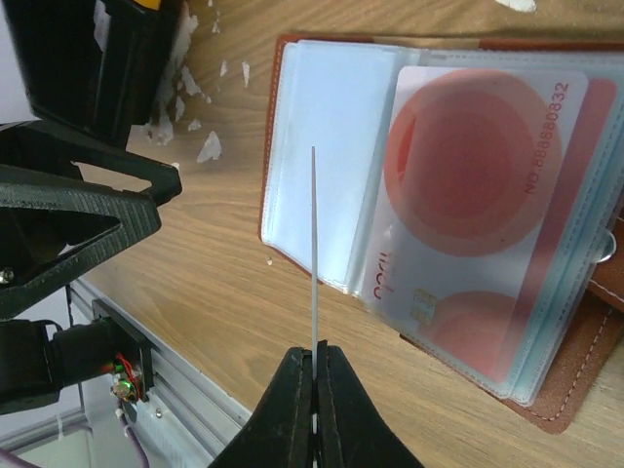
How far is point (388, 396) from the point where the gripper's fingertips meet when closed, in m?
0.08

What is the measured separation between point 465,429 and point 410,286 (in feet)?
0.19

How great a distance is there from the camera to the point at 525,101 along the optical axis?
96 mm

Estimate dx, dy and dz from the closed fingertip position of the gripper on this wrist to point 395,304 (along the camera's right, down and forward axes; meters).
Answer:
(0.029, -0.008, 0.042)

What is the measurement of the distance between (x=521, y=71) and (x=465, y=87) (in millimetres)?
15

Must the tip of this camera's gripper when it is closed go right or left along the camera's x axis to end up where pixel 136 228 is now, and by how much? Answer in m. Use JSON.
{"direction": "left", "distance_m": 0.076}

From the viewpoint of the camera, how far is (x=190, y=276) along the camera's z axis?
29.4cm

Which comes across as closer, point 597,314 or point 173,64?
point 597,314

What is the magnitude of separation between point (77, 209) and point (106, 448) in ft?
2.10

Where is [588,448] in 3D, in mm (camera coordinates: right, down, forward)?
(78, 61, 108)

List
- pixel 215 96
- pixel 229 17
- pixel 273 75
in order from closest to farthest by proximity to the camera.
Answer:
1. pixel 273 75
2. pixel 229 17
3. pixel 215 96

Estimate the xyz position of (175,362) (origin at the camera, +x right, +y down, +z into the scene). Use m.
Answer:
(-0.124, 0.114, 0.343)

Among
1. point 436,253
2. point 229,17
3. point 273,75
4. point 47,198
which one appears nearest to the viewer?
point 436,253

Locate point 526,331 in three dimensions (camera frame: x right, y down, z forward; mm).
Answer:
(59, 27, 105)

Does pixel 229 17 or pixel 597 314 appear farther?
pixel 229 17

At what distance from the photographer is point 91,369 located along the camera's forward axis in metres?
0.42

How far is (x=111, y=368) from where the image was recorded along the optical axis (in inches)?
17.24

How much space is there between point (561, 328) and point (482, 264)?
0.03 m

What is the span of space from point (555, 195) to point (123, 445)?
630 mm

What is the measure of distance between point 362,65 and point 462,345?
0.335 ft

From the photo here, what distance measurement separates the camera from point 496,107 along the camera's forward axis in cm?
10.1

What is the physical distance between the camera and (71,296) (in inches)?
26.85

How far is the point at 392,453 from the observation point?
5.1 cm

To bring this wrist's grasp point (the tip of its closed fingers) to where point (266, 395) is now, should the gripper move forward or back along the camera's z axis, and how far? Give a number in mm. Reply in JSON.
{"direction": "back", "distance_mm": 28}

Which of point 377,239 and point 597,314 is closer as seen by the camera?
point 597,314

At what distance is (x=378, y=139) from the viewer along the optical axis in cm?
13.7

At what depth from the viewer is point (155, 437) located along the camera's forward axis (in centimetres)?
41.2
